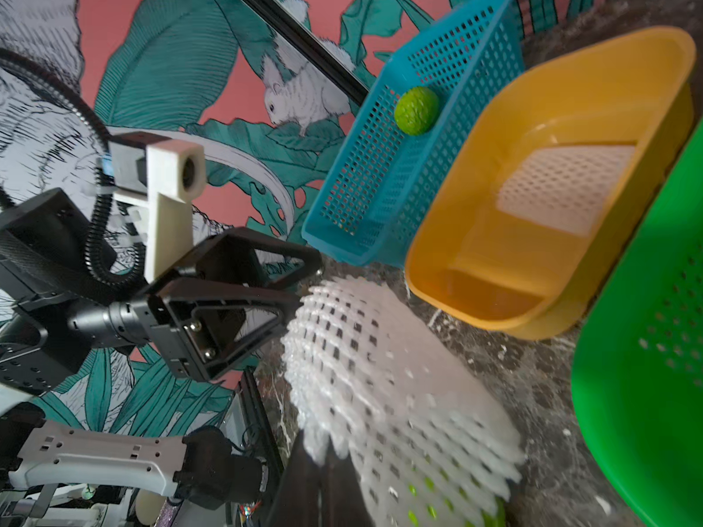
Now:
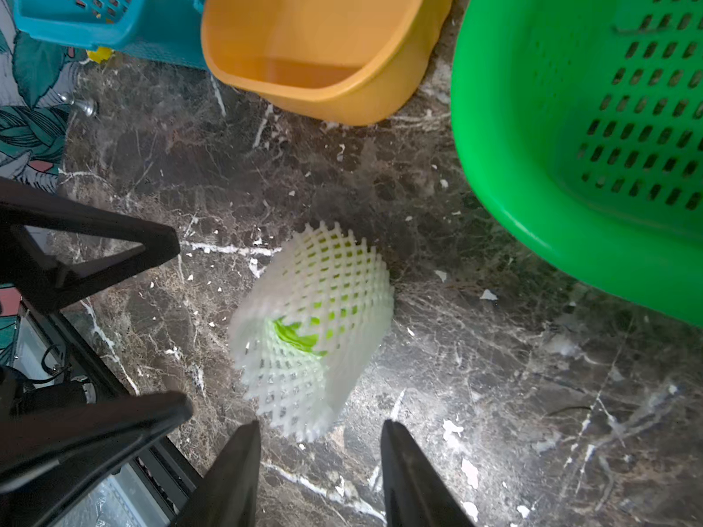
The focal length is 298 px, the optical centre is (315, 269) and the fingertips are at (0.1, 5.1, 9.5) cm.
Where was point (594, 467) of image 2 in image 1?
out of view
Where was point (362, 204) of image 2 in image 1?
[519, 402]
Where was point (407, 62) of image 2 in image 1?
[564, 308]
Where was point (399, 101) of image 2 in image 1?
[557, 331]
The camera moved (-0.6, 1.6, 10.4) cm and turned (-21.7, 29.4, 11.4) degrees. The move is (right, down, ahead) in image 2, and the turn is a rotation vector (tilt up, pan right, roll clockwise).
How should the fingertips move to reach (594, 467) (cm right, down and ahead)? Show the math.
Same point in image 1: out of view, so can't triangulate
Estimated depth ≈ 14.9 cm
Right of the camera ≈ 14.1 cm
Down from the camera ≈ 9.3 cm
Offset = (right, down, depth) - fingertips = (14.1, 9.3, 14.9) - (0.1, 5.1, 9.5) = (14.0, 4.2, 5.4) cm
Between the fingers? no
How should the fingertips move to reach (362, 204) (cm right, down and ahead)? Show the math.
Same point in image 1: (519, 402)
Lens distortion: small, but non-square pixels can throw off triangulation
Estimated depth ≈ 21.7 cm
Right of the camera ≈ 3.5 cm
Down from the camera ≈ -4.5 cm
Offset = (right, down, depth) - fingertips = (3.5, -4.5, 21.7) - (0.1, 5.1, 9.5) = (3.4, -9.6, 12.2) cm
Between the fingers? no
